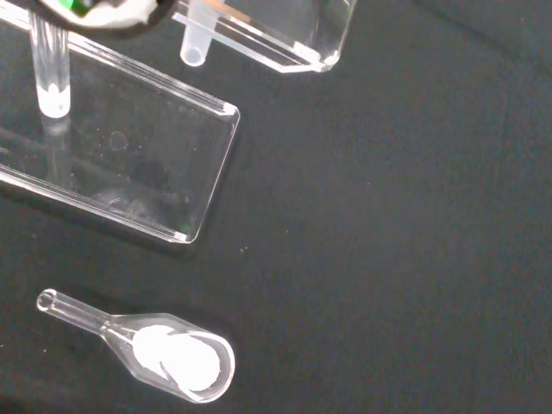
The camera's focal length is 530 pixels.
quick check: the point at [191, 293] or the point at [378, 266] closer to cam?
point at [191, 293]
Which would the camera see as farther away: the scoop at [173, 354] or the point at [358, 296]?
point at [358, 296]
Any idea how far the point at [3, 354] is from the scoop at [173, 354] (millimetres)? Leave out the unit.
83
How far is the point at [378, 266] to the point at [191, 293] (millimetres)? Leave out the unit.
126
